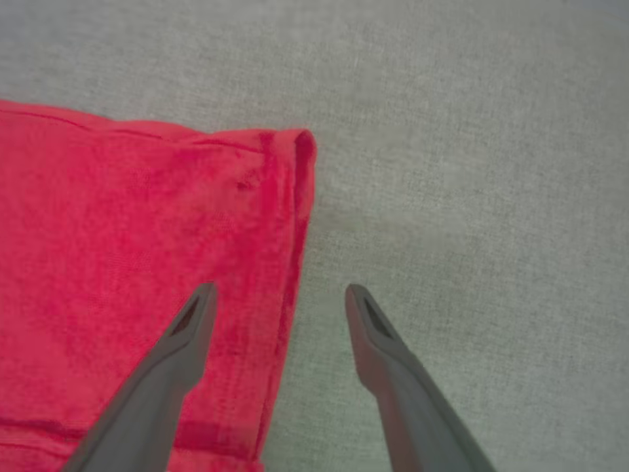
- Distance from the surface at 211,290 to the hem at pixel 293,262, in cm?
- 5.1 cm
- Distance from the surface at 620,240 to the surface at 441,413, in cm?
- 18.2 cm
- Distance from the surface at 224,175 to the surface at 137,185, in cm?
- 3.9 cm
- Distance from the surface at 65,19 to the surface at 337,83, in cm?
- 14.4 cm
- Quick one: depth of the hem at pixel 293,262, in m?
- 0.143 m
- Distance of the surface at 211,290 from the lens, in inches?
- 3.8 in
